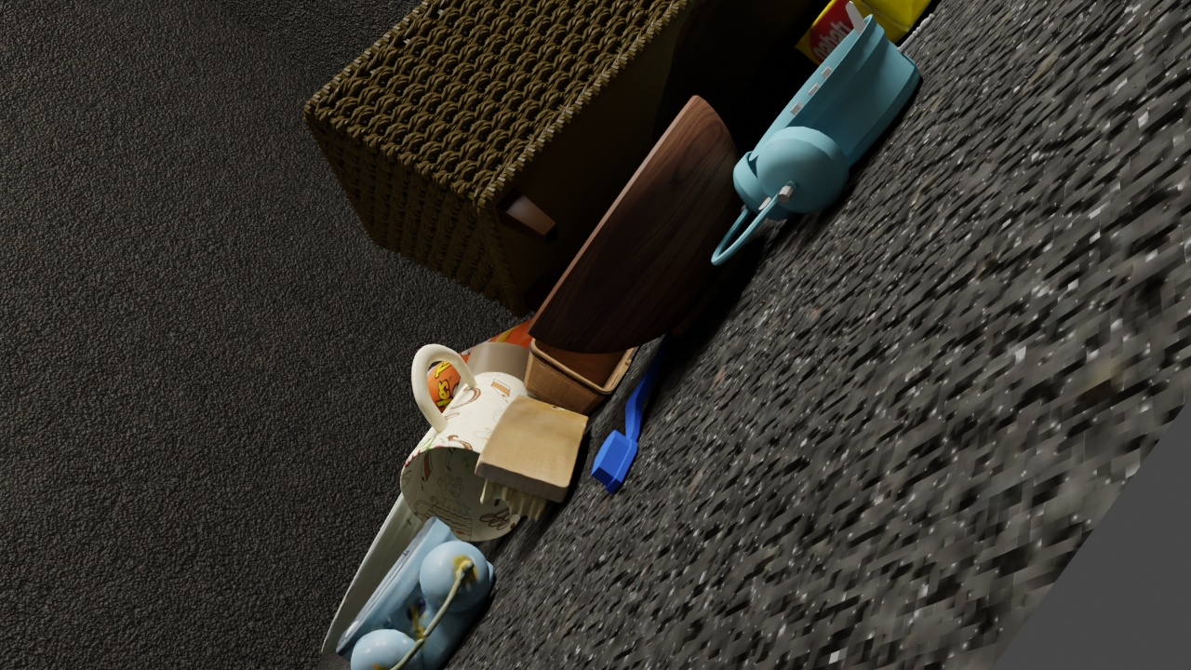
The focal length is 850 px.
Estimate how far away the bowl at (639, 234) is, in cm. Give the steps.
Edge pixels: (715, 110), (551, 346)
Real size across the line of sight ≈ 14.8 cm
Size in the image = √((715 - 551)² + (346 - 110)²) = 287 px
Depth = focal length · real size / size in the image = 850 · 14.8 / 287 = 43.8 cm
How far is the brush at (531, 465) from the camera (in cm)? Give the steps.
Edge pixels: (549, 403), (513, 513)
Real size across the line of sight ≈ 6.6 cm
Size in the image = √((549 - 513)² + (513 - 403)²) = 116 px
Depth = focal length · real size / size in the image = 850 · 6.6 / 116 = 48.4 cm
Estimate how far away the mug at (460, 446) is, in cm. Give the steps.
Edge pixels: (482, 342), (482, 541)
Real size across the line of sight ≈ 13.3 cm
Size in the image = 541 - 342 = 199 px
Depth = focal length · real size / size in the image = 850 · 13.3 / 199 = 56.8 cm
